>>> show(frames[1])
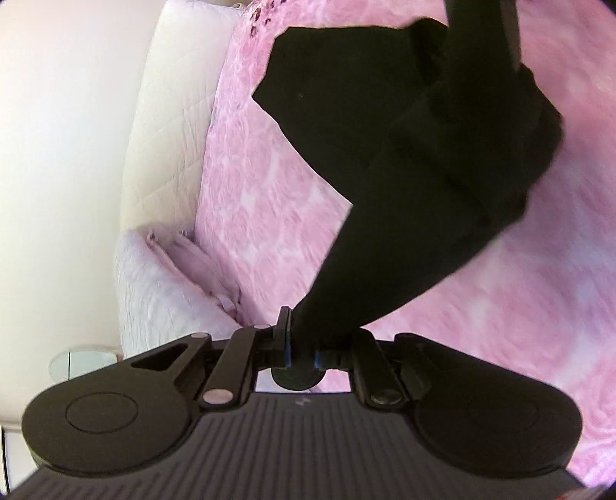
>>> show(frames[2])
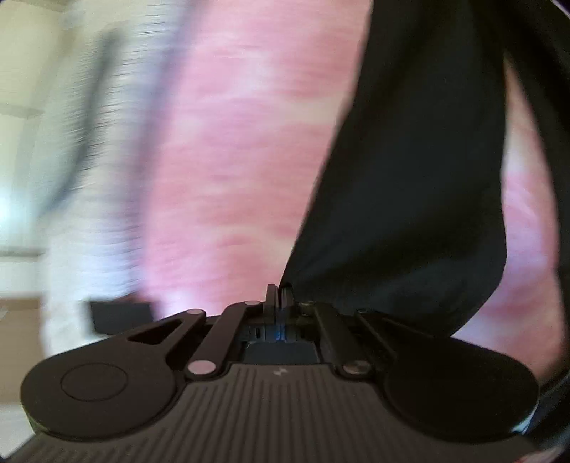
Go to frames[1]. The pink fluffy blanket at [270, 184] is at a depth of 0.581 m.
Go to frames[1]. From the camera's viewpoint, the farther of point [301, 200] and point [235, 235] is point [235, 235].
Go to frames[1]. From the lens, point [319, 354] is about 0.102 m away.
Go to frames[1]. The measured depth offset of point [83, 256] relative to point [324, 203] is 0.355 m.
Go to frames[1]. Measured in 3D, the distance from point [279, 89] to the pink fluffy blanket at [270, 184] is 0.199 m.
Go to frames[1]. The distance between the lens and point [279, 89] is 0.497 m.
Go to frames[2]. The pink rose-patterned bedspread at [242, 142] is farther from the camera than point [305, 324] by 0.223 m.
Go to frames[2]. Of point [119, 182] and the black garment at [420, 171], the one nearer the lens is the black garment at [420, 171].
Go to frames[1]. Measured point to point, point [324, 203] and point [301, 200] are 0.061 m apart.
